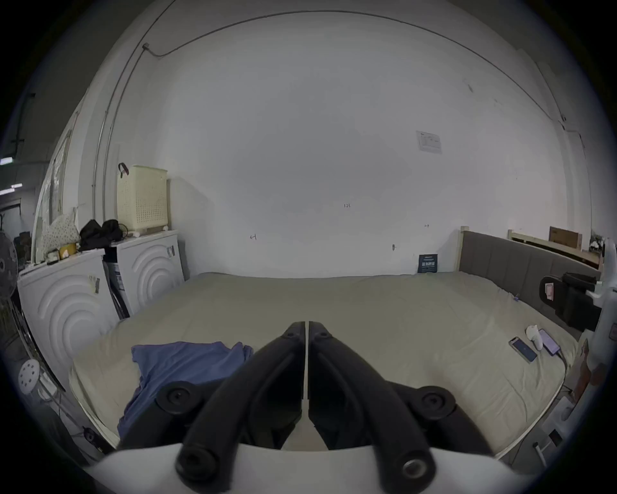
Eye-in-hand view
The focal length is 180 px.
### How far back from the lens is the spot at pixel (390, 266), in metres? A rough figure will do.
approximately 1.2 m

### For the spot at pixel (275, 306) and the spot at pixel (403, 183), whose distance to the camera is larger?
the spot at pixel (403, 183)

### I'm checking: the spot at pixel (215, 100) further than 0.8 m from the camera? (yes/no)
yes

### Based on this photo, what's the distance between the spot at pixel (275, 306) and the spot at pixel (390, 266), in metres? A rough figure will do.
approximately 0.9 m

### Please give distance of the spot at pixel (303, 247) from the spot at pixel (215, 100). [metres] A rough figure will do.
approximately 1.4 m

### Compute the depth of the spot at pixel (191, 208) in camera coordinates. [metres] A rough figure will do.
approximately 1.2 m

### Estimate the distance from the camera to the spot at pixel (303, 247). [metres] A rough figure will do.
approximately 1.2 m

